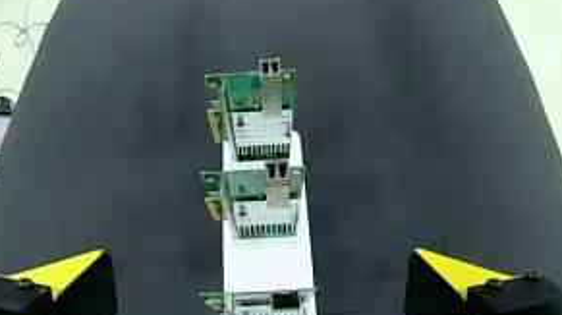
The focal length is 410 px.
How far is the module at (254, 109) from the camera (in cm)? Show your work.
Physical span ≈ 6.8 cm
Edge pixels: (207, 112), (292, 107)
Span in pixels = √((292 - 207)² + (112 - 107)²) = 85 px
Distance = focal length · physical span / span in pixels = 410 · 6.8 / 85 = 32.8 cm
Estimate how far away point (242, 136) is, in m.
0.355
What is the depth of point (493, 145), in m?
0.411
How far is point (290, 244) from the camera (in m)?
0.361
